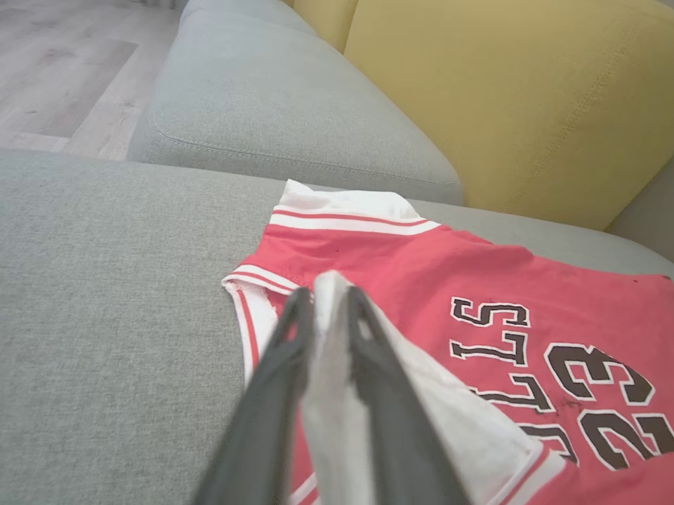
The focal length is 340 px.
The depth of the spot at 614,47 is 19.5in.
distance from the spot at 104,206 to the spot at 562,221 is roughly 28.5in
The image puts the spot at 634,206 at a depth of 27.4in.
